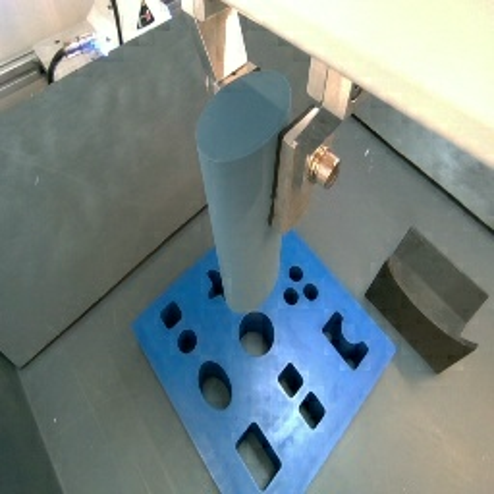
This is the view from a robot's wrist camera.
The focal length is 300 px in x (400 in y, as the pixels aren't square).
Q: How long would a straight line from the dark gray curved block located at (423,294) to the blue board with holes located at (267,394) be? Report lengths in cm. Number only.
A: 27.4
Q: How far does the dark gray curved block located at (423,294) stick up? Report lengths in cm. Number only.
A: 6.4
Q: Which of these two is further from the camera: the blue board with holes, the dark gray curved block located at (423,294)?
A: dark gray curved block
